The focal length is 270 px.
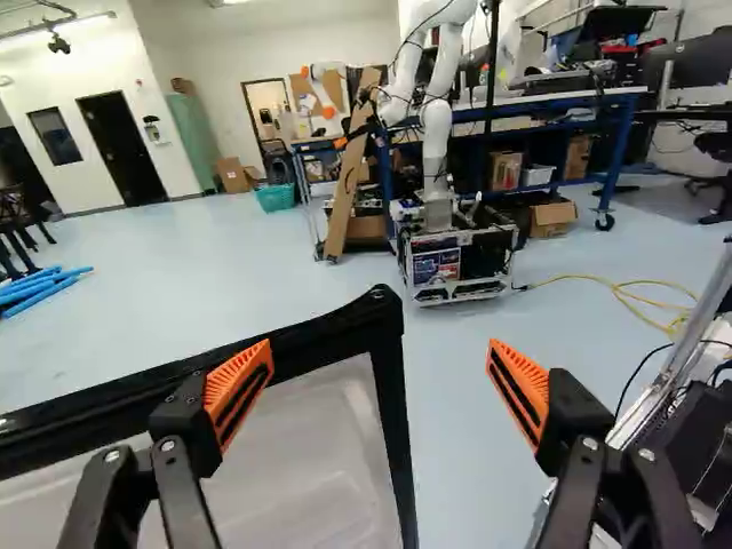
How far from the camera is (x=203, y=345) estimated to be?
1483 mm

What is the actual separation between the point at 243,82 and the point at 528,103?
19.894 ft

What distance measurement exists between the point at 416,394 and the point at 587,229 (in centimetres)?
226.8

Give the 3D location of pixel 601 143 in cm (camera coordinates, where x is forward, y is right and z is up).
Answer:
(229.1, 190.6, 121.1)

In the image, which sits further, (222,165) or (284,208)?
(222,165)

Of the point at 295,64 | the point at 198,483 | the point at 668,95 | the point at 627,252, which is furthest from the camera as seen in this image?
the point at 295,64

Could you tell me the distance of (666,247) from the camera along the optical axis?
6.297ft

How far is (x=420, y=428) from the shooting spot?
0.96m

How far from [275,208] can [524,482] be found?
4.20 meters

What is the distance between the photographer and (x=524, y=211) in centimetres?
218.1

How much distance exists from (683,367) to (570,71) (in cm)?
243.8

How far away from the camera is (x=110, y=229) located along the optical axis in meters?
4.22

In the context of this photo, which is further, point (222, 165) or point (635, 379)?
point (222, 165)

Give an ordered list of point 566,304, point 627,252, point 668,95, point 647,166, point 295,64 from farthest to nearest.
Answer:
1. point 295,64
2. point 647,166
3. point 668,95
4. point 627,252
5. point 566,304

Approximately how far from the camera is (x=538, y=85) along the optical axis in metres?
2.03

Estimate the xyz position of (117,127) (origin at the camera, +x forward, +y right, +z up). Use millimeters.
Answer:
(5114, -5011, 3046)

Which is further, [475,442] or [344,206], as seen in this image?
[344,206]

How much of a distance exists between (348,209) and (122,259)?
2.69 m

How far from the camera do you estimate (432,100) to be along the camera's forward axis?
1.27 metres

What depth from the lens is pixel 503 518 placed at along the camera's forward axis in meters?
0.72

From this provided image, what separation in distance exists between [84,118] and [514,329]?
789.4 centimetres

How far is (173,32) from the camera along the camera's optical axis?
498.1 cm

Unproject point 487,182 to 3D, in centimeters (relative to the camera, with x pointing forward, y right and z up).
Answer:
(211.4, 85.6, 79.9)
